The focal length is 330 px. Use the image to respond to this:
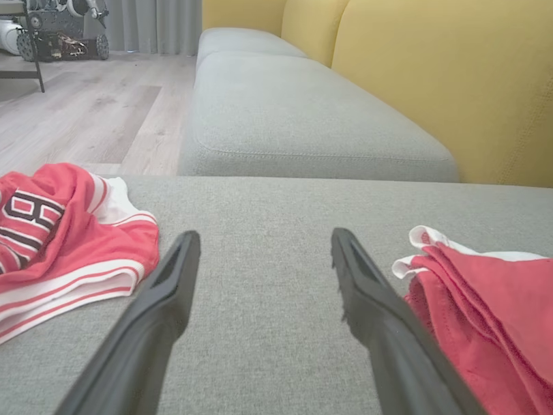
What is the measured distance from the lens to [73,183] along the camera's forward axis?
28.3cm

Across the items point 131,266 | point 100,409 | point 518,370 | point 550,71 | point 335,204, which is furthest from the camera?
point 550,71

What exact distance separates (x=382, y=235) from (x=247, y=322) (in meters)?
0.17

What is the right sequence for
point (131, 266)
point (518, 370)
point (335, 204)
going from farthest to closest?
point (335, 204) → point (131, 266) → point (518, 370)

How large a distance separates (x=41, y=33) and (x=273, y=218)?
318.4cm

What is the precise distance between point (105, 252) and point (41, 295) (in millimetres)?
50

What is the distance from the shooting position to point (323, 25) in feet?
5.37

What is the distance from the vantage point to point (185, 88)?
227.6cm

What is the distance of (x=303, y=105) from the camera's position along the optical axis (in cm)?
75.8

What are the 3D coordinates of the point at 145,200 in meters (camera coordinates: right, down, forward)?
(-0.141, -0.008, 0.353)

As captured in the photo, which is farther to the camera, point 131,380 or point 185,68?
point 185,68

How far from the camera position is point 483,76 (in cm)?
69.5

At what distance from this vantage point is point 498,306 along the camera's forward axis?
0.608ft

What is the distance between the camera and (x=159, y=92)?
2105 mm

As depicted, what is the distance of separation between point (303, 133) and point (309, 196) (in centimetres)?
28.5

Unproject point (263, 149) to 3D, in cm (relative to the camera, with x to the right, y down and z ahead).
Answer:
(-2.3, -10.6, 60.5)

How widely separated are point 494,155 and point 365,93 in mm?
452

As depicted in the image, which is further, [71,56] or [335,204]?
[71,56]

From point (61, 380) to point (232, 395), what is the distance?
3.81 inches

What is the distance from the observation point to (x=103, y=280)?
234 mm

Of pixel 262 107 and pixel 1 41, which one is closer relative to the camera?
pixel 262 107

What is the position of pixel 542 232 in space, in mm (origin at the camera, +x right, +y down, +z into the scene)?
(289, 27, 364)

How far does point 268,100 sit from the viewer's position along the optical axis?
76.9 cm
